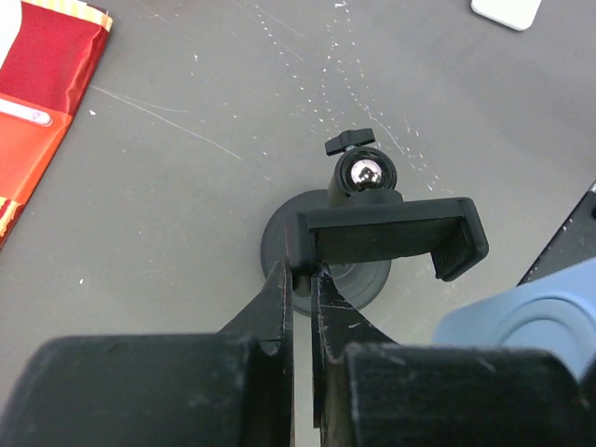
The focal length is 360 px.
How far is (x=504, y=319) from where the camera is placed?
0.12m

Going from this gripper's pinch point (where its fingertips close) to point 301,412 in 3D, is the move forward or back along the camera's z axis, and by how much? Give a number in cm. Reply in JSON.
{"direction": "forward", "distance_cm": 14.6}

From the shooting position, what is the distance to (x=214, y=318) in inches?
12.14

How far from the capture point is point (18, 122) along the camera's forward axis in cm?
33.3

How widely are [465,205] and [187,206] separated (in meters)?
0.25

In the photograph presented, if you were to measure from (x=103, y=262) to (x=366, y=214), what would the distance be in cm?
27.2

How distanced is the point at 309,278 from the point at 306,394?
0.695 ft

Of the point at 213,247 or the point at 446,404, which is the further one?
the point at 213,247

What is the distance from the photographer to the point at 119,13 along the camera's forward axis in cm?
37.1

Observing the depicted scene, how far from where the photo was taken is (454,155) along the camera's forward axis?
1.146 ft

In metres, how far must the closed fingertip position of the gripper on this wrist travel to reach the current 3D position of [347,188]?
0.04

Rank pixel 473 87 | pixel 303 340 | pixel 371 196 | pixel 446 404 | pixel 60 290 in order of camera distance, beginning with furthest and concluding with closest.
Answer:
pixel 473 87 > pixel 60 290 > pixel 371 196 > pixel 303 340 > pixel 446 404

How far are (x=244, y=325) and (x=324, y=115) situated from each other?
0.30 meters

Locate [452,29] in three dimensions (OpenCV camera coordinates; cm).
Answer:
(15.8, -20.6, 38.1)

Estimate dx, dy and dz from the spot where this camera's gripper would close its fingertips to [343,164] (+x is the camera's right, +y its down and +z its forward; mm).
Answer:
(16, -45, 7)

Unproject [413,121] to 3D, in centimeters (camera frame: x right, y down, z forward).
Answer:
(10.8, -10.1, 35.6)

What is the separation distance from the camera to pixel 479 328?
13.5 centimetres

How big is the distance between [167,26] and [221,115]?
0.12m

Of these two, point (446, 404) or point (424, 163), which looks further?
point (424, 163)

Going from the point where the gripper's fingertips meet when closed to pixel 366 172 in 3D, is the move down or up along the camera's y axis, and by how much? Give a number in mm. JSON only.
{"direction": "up", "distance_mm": 41}

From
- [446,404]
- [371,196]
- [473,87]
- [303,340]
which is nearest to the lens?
[446,404]

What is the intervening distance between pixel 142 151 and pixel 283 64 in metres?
0.16

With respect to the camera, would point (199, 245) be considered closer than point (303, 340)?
No

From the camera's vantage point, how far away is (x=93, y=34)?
1.119 ft

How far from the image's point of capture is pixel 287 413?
0.06 meters

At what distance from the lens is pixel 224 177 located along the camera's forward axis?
13.23 inches

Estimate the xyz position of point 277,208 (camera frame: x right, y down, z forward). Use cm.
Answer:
(-2.3, -1.5, 33.2)
